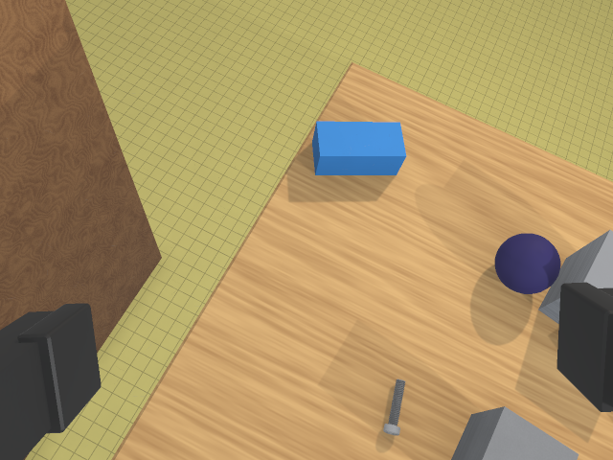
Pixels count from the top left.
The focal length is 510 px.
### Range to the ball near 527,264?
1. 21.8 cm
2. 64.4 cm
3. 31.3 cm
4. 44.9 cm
3

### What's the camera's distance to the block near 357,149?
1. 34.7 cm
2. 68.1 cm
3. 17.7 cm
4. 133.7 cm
1

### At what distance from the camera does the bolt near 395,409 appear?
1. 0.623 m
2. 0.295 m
2

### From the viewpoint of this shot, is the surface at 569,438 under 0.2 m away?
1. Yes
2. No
2

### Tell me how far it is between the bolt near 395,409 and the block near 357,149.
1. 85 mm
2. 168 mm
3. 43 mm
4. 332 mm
2

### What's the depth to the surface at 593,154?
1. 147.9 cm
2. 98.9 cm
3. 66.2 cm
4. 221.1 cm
1

